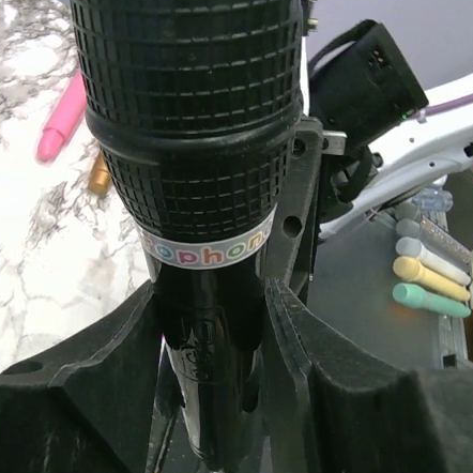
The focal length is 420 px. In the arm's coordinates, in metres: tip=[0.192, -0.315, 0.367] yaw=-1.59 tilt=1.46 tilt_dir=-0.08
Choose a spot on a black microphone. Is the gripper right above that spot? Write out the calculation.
Black microphone: pixel (191, 58)
Where the gripper would land: (37, 423)
Offset right in the picture: about -0.050 m, after correcting for the viewing angle (in raw pixels, the point is right of the landing spot)
Offset up in the picture: about -0.003 m
Picture right, in the arm's axes = (cos(yaw), sin(yaw)) = (cos(-1.59), sin(-1.59)) = (-0.019, -1.000)
Picture up, in the arm's axes = (-sin(yaw), cos(yaw)) = (1.000, -0.019)
Move = offset right * picture right + offset up * picture up = -0.050 * (-0.019, -1.000) + (-0.003) * (1.000, -0.019) = (-0.002, 0.050) m
Goal = tip + move = (0.192, -0.315) + (-0.002, 0.050) = (0.190, -0.265) m
Distance to move = sqrt((-0.002)^2 + 0.050^2) = 0.050 m
Lined up (within 0.02 m)? 0.050 >= 0.02, so no
